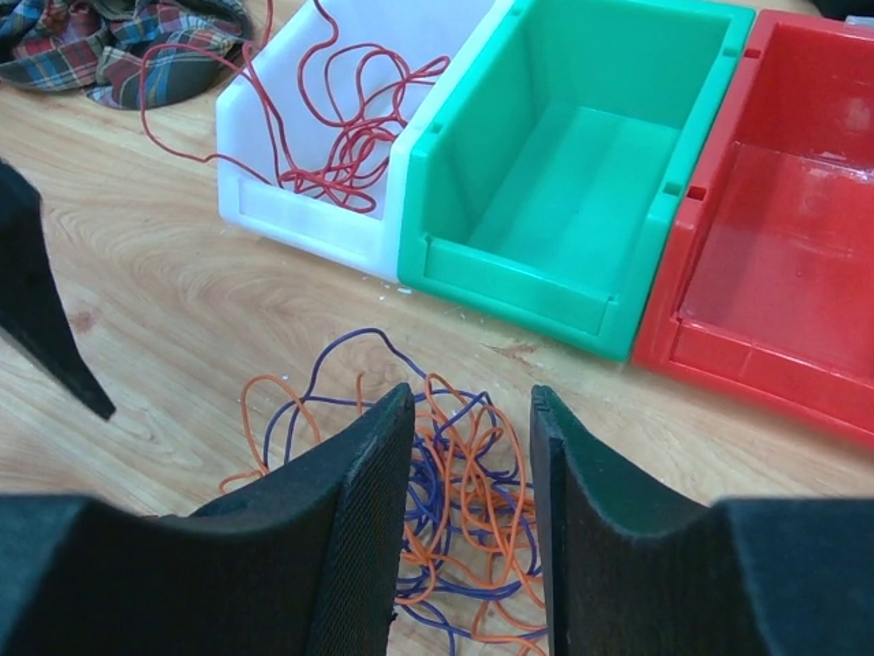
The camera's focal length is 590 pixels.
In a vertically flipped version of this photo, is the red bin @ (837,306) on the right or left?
right
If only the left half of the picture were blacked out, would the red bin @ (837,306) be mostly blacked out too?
no
